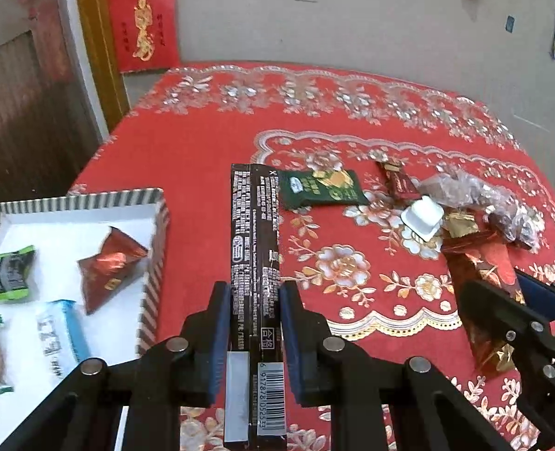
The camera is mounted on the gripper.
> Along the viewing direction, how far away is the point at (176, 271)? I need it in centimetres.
Around 23.5cm
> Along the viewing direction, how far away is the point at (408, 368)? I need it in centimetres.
Around 6.9cm
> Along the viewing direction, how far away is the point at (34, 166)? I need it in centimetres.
Around 40.5cm
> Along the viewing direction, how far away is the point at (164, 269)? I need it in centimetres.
Around 23.6cm
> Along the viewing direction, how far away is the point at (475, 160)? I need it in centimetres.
Around 40.0cm
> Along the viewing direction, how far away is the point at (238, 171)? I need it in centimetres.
Around 15.5cm
